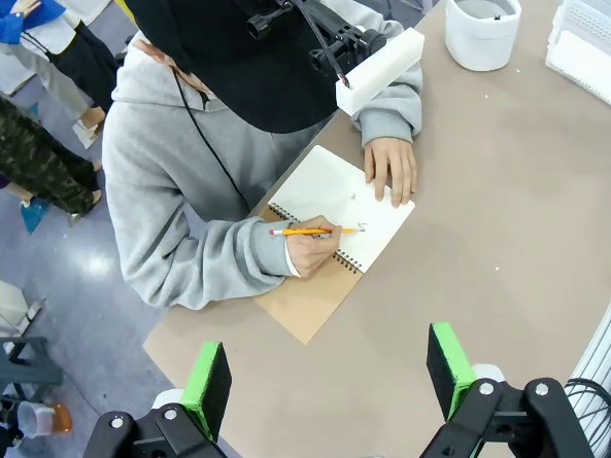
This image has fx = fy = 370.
- more distant of the spot at (81, 119) / the pencil at pixel (315, 231): The spot at (81, 119).
- the spot at (537, 306) or the spot at (428, 51) in front: The spot at (537, 306).
- less depth (the spot at (108, 288) vs the spot at (547, 155)): The spot at (547, 155).
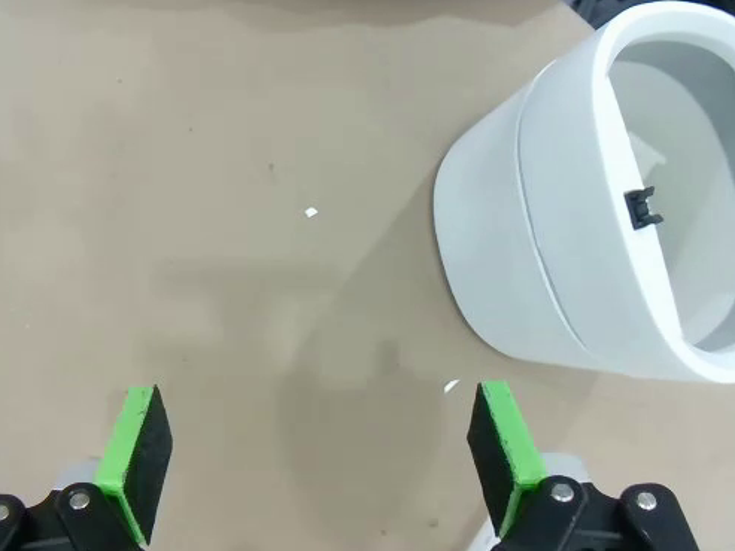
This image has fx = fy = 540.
- more distant of the white oval bin at pixel (606, 241) / the spot at (679, 283): The spot at (679, 283).
- the spot at (345, 316) or the spot at (524, 256) in front: The spot at (524, 256).
